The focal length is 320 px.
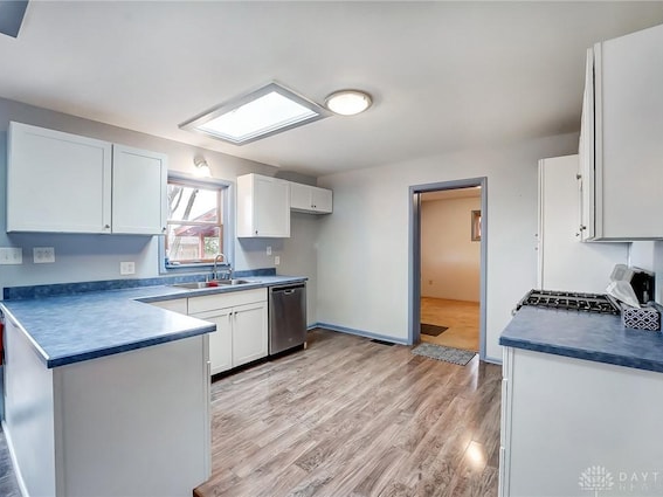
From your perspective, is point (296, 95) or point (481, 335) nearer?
point (296, 95)

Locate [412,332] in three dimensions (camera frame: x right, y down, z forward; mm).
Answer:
(1042, 1086, 4076)

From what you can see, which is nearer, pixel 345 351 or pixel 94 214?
pixel 94 214

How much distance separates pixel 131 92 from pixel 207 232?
172 cm

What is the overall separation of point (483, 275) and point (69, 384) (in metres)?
3.58

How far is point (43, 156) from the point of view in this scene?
2260mm

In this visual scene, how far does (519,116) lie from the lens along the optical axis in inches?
104

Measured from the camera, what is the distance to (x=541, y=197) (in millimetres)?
2585

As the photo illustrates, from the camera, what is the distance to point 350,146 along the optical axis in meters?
3.49

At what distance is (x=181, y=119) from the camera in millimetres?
2737

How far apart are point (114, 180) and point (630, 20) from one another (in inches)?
135

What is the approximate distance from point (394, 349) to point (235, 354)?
1.91 m

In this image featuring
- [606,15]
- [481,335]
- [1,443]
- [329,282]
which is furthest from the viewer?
[329,282]

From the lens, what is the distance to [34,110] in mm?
2487

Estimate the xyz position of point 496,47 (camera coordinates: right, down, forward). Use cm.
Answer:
(90, -110, 172)

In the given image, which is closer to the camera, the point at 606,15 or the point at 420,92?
the point at 606,15

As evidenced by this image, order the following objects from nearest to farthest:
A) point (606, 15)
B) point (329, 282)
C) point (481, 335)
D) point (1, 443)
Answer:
point (606, 15), point (1, 443), point (481, 335), point (329, 282)

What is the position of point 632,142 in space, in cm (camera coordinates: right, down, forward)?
(109, -39, 114)

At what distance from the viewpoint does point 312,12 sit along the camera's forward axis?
4.88 ft

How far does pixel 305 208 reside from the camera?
4410 mm

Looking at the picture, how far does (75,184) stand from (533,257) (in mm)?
4149

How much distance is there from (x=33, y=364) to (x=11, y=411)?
988 mm

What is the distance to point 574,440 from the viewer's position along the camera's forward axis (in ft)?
4.04
